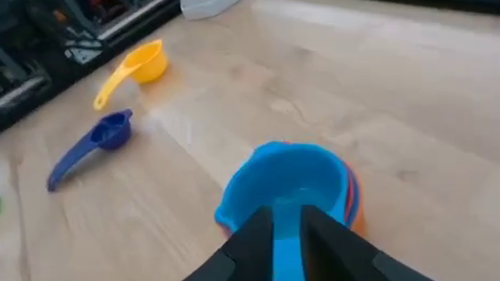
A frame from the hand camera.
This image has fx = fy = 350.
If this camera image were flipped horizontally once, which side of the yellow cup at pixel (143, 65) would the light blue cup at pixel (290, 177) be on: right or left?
Left

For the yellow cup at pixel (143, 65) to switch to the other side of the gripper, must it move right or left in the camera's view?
Right

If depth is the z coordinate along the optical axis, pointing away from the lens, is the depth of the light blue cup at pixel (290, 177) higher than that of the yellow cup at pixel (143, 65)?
No

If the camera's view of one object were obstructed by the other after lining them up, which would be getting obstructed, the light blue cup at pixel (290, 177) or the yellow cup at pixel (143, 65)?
The yellow cup

